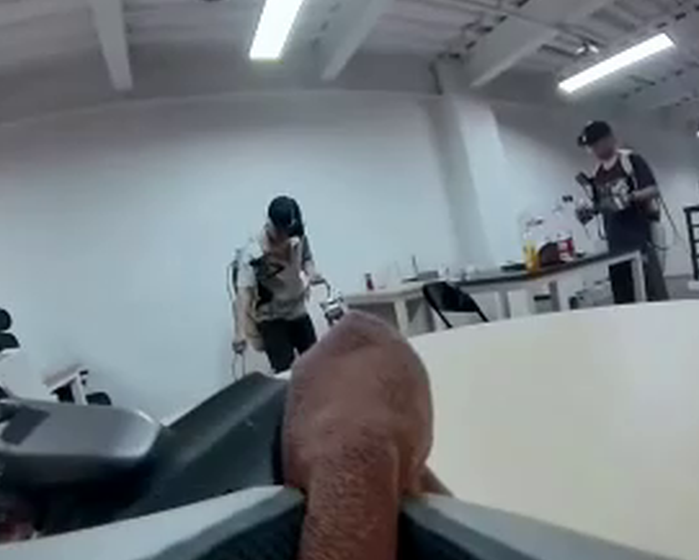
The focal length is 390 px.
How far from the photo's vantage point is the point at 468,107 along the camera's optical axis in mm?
3862

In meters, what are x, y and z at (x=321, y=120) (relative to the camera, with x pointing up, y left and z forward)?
(1.497, 0.263, 3.500)

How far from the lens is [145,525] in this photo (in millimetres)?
75

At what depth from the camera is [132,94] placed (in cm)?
287.8

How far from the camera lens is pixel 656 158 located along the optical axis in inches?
201.81

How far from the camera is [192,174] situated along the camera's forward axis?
10.008 feet

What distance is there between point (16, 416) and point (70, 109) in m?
3.636

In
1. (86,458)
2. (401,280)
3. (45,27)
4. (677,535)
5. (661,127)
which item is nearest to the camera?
(86,458)

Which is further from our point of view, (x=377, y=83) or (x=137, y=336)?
(x=377, y=83)

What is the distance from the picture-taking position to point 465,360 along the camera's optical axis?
1.806 feet

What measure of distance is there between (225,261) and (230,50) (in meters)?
1.896

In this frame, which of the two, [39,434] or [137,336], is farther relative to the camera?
[137,336]

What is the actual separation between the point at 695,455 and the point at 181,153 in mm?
3469

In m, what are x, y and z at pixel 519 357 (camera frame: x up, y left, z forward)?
(-0.106, -0.237, 0.508)

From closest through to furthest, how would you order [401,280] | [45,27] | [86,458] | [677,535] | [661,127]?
1. [86,458]
2. [677,535]
3. [45,27]
4. [401,280]
5. [661,127]

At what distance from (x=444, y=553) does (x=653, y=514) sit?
19.2cm

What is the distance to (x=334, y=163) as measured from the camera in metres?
3.516

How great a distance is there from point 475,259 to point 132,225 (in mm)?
3231

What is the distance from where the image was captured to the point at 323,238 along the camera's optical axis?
3.410 m

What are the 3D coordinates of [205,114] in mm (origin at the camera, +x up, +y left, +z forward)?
(1430, 1236, 3112)

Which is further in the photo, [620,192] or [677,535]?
[620,192]

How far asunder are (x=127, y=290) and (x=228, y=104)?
1792 mm

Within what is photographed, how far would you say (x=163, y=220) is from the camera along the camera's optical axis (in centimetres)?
294.0
